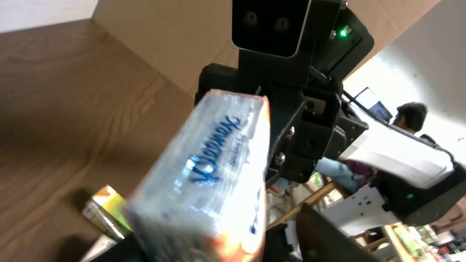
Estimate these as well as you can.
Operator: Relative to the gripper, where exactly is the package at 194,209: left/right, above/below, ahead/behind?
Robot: left by 8 millimeters, up by 31 millimeters and back by 29 millimeters
